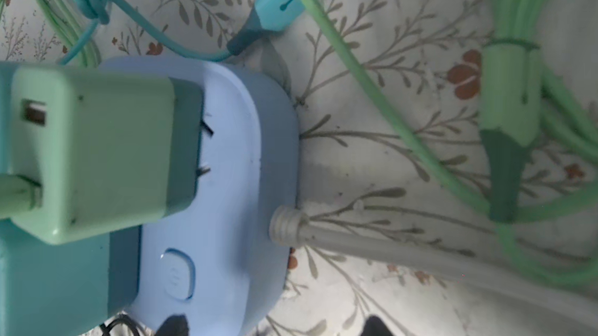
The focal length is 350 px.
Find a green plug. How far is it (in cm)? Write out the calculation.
Location: (511, 59)
Edges: (480, 130), (538, 132)
Apparent span = √((538 − 480)² + (132 − 130)²) = 58 px
Real span ≈ 1.4 cm
Distance = focal length × real span / apparent span = 350 × 1.4 / 58 = 8.4 cm
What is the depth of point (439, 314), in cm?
11.0
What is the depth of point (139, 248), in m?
0.135
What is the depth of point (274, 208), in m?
0.116
